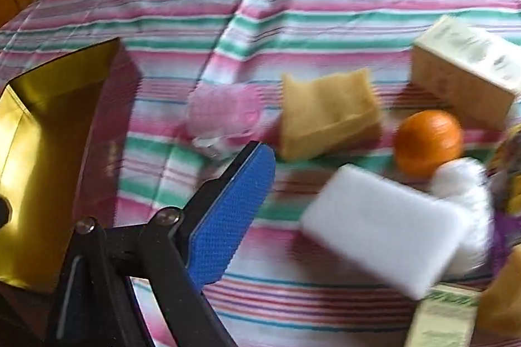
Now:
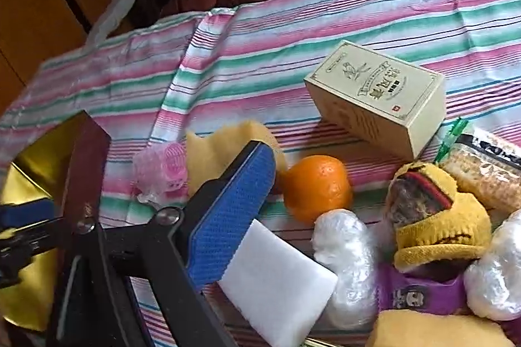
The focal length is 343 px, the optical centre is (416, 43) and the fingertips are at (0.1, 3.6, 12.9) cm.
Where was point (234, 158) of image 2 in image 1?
[347, 104]
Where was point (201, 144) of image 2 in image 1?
[302, 89]
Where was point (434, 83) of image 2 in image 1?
out of view
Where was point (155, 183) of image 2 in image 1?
[223, 126]
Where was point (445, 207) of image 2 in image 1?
out of view
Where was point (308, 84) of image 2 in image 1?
[414, 48]
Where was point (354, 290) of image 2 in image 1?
[480, 232]
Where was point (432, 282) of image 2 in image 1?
out of view
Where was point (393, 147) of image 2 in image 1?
[486, 114]
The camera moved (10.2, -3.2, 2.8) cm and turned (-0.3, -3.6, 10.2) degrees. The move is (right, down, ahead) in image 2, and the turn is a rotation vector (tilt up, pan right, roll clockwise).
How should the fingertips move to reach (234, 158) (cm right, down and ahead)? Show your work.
Match in image 1: (347, 104)
Lens distortion: too large to triangulate
Depth ~ 20.6 cm
Right of the camera ~ -12.8 cm
Down from the camera ~ 8.0 cm
Offset = (right, down, depth) - fingertips = (-12.8, 8.0, 20.6) - (0.1, 3.6, 12.9) = (-12.9, 4.4, 7.7) cm
Would closing now pinch that exact spot? no
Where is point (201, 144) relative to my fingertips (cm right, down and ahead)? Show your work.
Match in image 1: (302, 89)
Lens distortion: too large to triangulate
Depth ~ 21.3 cm
Right of the camera ~ -16.1 cm
Down from the camera ~ 7.6 cm
Offset = (right, down, depth) - fingertips = (-16.1, 7.6, 21.3) - (0.1, 3.6, 12.9) = (-16.2, 4.0, 8.4) cm
Would closing now pinch that exact spot? no
